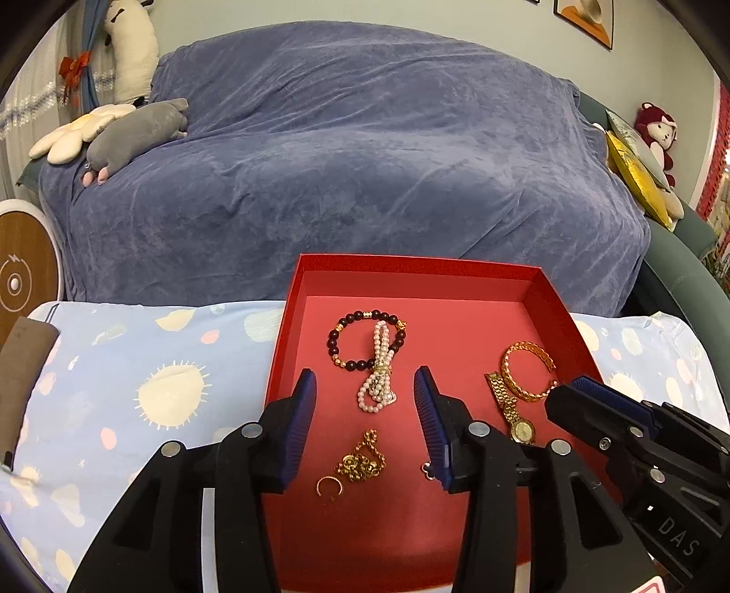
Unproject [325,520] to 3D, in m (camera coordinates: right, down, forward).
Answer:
(-0.025, 0.130, 0.135)

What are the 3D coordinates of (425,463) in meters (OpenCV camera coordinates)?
(0.040, 0.105, 0.166)

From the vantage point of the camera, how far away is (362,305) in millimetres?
263

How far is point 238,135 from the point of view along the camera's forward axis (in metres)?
0.71

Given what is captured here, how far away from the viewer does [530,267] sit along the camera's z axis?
24.8cm

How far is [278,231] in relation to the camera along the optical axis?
612 millimetres

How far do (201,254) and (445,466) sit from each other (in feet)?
2.43

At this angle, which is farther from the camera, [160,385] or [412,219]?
[412,219]

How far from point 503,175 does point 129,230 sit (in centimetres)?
103.5

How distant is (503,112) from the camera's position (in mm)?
811

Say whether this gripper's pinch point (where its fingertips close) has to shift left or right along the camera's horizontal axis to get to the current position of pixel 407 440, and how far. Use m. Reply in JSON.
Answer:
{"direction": "right", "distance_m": 0.028}

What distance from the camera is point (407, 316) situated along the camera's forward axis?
0.843 feet

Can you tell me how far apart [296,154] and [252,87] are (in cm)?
54.8

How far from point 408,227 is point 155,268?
69.5cm

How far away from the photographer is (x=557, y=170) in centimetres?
71.4

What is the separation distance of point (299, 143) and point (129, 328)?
61.9cm

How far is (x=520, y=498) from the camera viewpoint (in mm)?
143

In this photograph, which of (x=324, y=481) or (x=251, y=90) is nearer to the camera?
(x=324, y=481)

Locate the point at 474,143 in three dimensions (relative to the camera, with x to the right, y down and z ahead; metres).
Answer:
(0.346, -0.525, 0.753)

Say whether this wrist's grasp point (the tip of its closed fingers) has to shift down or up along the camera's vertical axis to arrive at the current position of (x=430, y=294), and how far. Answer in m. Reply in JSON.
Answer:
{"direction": "up", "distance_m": 0.047}

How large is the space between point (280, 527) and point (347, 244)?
0.58 m

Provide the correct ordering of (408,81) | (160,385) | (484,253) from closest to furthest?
(160,385) < (484,253) < (408,81)

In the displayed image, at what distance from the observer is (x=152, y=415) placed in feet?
0.53

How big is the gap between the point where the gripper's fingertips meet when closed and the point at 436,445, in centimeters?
5.5

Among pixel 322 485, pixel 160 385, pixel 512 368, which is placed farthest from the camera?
pixel 512 368

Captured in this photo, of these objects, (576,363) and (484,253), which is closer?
(576,363)

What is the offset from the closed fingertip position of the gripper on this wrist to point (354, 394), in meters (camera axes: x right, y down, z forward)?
(-0.008, 0.030, 0.071)
